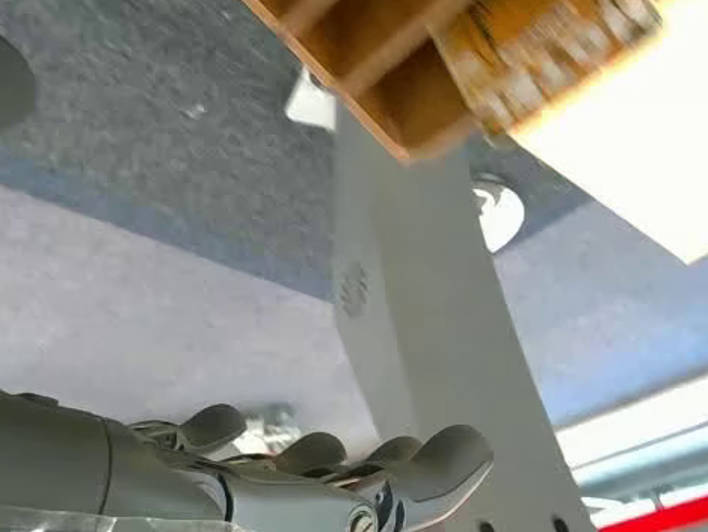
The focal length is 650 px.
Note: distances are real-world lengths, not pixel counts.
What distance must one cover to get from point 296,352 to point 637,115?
1880 mm

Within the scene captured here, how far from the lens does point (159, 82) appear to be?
118.4cm

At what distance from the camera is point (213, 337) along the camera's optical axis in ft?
6.680

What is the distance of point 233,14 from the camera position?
3.604ft

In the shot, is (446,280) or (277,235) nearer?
(446,280)

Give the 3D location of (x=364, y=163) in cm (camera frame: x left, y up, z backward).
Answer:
(-1.5, 15.7, -101.9)

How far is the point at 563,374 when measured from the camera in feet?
9.584

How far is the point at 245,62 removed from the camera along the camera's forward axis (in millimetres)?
1186

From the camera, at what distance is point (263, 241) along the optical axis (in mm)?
1654

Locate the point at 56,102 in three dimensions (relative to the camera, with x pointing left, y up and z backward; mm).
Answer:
(553, 304, -1179)

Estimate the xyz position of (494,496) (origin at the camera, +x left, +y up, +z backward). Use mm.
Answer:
(-155, -257, -726)

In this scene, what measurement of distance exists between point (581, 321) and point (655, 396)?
1.183m

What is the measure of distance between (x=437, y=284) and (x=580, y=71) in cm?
78.5

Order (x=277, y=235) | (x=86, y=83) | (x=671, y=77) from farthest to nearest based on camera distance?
(x=277, y=235)
(x=86, y=83)
(x=671, y=77)

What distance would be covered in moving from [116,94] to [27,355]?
1119 mm

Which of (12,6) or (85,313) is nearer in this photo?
(12,6)

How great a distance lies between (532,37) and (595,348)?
2.743 meters

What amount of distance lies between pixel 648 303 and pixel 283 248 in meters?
1.480

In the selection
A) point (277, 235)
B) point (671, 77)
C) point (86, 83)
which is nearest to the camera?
point (671, 77)

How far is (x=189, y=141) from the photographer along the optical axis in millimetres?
1323

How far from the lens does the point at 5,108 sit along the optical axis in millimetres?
1162

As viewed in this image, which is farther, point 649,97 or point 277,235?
point 277,235

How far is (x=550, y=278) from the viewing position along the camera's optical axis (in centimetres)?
215.3
